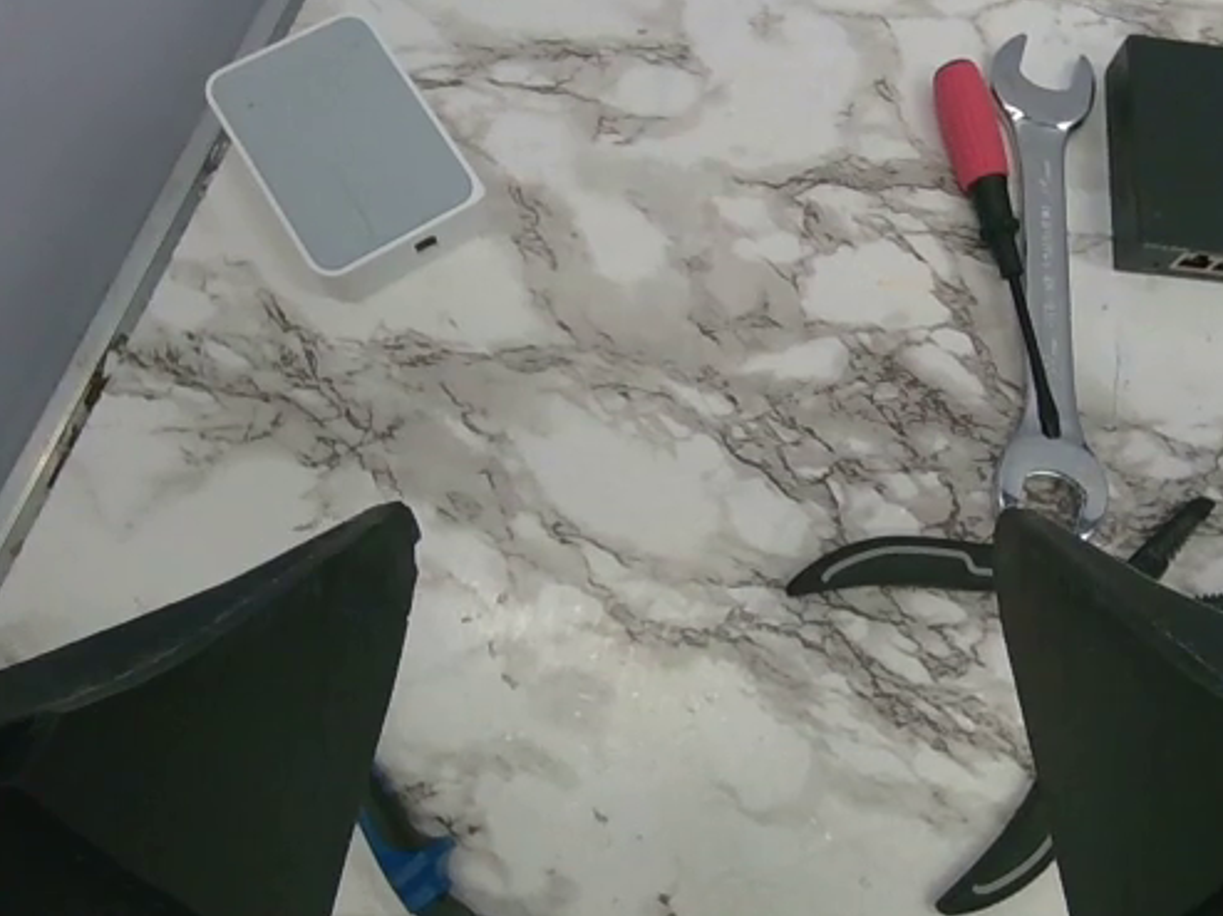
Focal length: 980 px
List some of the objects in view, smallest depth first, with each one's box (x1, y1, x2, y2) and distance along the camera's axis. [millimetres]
white gray box: [206, 15, 484, 300], 365 mm
red screwdriver: [933, 60, 1059, 439], 397 mm
silver wrench: [990, 35, 1109, 536], 413 mm

